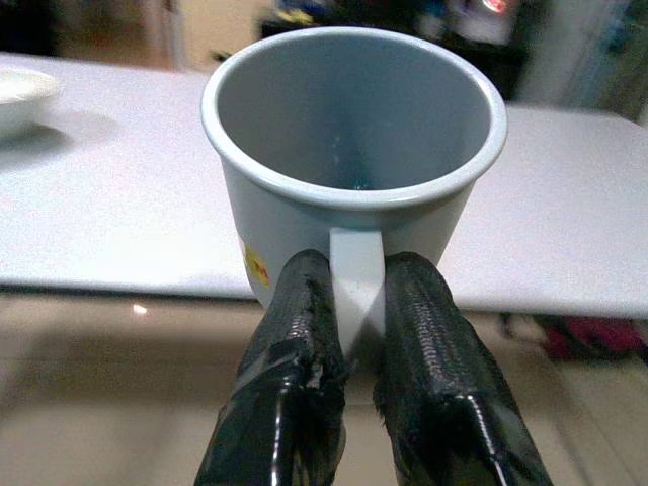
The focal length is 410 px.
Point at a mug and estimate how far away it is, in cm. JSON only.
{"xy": [354, 136], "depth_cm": 15.4}
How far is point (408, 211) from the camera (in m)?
0.08
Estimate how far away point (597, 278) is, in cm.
35.7
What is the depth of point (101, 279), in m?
0.30
